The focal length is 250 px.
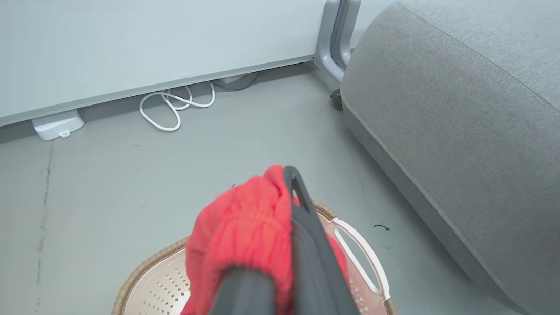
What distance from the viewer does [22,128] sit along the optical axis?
0.595 m

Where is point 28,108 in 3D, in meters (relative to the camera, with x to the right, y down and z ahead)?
(-0.527, -0.103, 0.519)

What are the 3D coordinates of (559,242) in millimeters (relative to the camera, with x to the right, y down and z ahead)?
(320, 97, 258)

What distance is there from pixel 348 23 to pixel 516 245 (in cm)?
67.0

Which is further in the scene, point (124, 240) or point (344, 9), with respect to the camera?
point (344, 9)

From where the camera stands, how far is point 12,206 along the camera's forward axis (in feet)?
1.562

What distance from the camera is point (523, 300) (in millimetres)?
310

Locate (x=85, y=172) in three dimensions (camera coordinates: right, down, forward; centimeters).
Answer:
(-41.5, 3.2, 53.7)

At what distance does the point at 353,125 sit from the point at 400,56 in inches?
7.86

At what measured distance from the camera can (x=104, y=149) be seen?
57.8 centimetres

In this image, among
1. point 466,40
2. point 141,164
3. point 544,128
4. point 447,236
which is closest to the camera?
point 544,128

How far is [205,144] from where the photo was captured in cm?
61.1

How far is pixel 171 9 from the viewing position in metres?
0.508

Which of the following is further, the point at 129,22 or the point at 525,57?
the point at 129,22

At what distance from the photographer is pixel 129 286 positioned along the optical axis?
0.277 metres

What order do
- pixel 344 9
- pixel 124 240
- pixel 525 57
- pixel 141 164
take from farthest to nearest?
pixel 344 9, pixel 141 164, pixel 124 240, pixel 525 57

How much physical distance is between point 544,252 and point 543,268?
2.3cm

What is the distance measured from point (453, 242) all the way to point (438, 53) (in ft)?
1.007

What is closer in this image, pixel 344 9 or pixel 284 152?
pixel 284 152

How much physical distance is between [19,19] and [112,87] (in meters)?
0.188

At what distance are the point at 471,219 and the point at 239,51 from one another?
0.608m

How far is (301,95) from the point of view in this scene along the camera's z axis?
765 mm

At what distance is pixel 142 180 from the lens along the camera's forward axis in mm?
538
